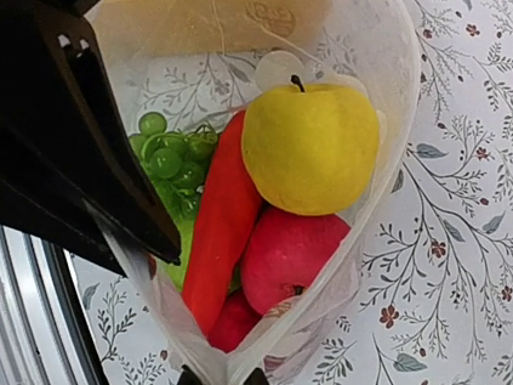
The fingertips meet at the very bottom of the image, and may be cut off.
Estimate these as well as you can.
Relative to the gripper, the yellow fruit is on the right.
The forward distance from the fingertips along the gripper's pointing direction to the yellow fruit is 0.12 meters.
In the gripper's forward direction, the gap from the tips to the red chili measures 0.13 meters.
